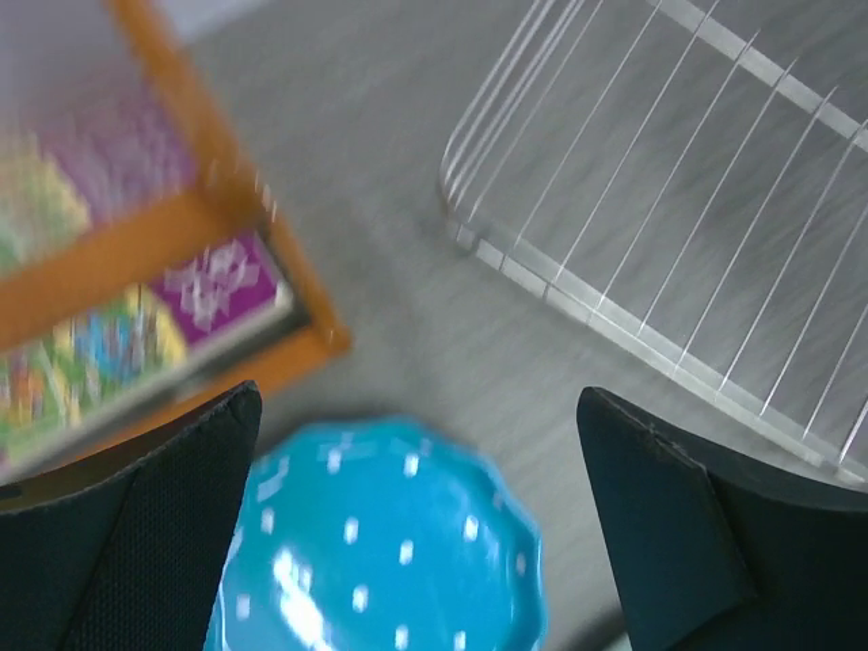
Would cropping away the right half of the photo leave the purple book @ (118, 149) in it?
yes
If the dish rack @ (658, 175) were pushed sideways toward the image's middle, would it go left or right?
left
